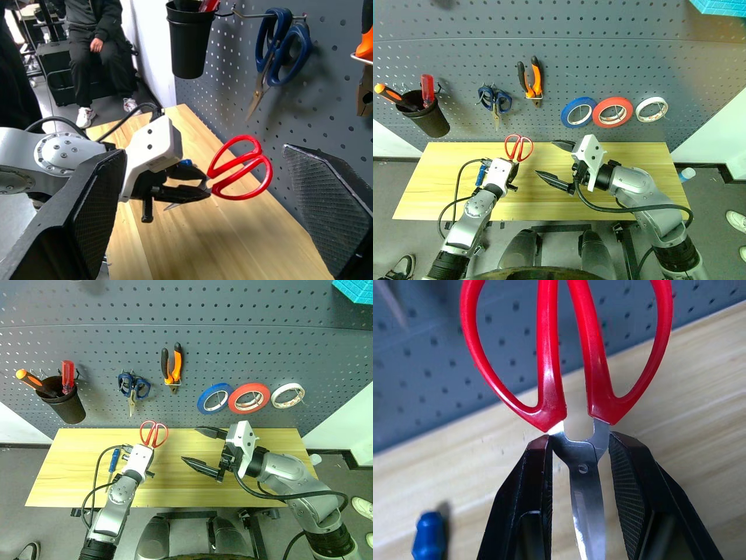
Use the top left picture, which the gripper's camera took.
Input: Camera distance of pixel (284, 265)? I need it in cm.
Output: 31.1 cm.
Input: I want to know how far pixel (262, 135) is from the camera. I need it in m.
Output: 0.413 m.
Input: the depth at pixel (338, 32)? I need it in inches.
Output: 9.2 in.
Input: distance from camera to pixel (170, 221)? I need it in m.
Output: 0.381 m.
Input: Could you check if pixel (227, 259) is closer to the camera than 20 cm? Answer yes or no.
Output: No.
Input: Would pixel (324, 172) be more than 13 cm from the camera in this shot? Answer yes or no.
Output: No.
